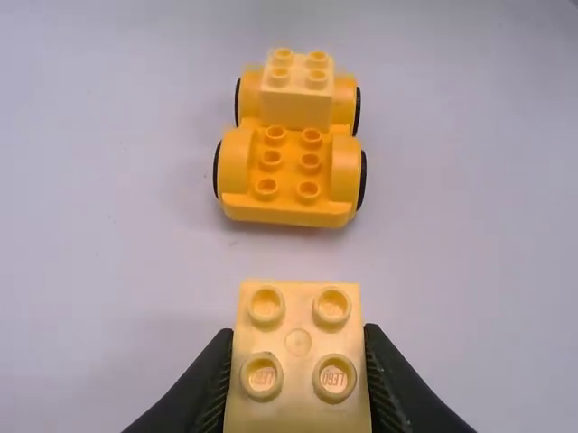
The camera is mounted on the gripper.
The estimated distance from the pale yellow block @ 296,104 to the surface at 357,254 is 3 in.
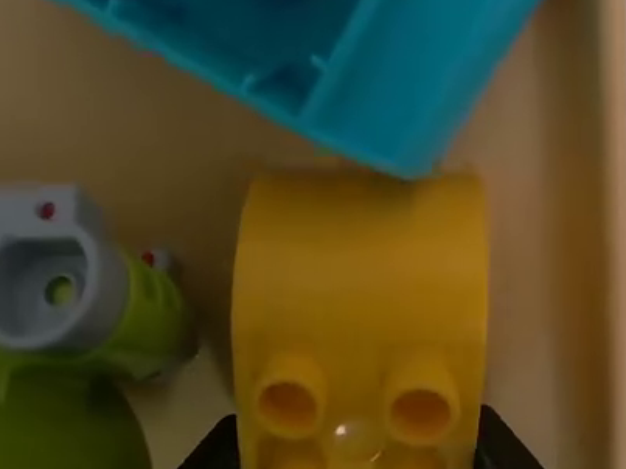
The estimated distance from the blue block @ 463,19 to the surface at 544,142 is 1 in.
